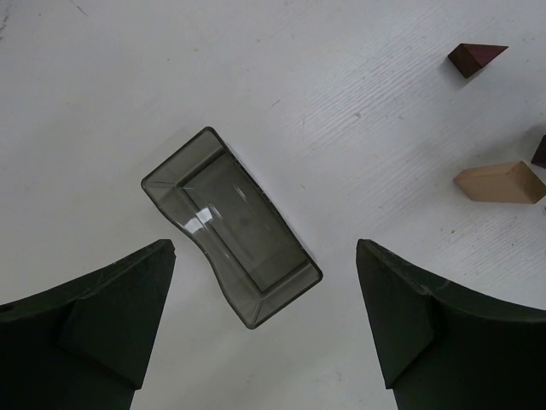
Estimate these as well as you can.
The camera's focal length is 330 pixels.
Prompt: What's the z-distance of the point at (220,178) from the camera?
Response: Somewhere near 0.341m.

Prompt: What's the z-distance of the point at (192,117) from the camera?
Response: Somewhere near 0.342m.

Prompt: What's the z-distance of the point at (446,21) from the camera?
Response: Somewhere near 0.316m.

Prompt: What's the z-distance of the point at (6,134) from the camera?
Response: Somewhere near 0.359m.

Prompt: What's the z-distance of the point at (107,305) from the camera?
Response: Somewhere near 0.093m.

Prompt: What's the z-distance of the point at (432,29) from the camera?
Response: Somewhere near 0.317m.

